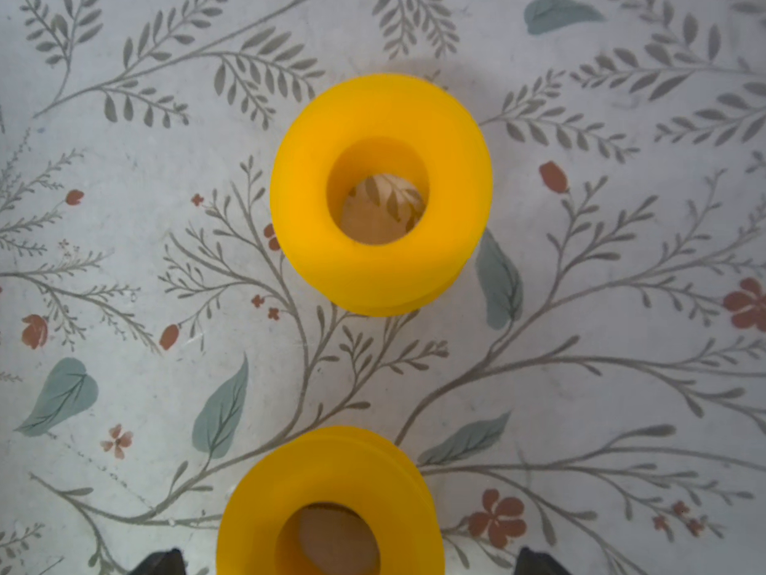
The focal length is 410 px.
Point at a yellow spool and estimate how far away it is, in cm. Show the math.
Pixel: (383, 124)
Opposite edges: (311, 284), (452, 97)
Apparent size = √((452 − 311)² + (284 − 97)²) = 234 px
Real size ≈ 5.8 cm
Distance = focal length × real size ÷ apparent size = 410 × 5.8 ÷ 234 = 10.2 cm
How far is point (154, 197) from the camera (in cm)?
14.6
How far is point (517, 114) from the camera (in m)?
0.13
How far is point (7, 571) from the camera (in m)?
0.14
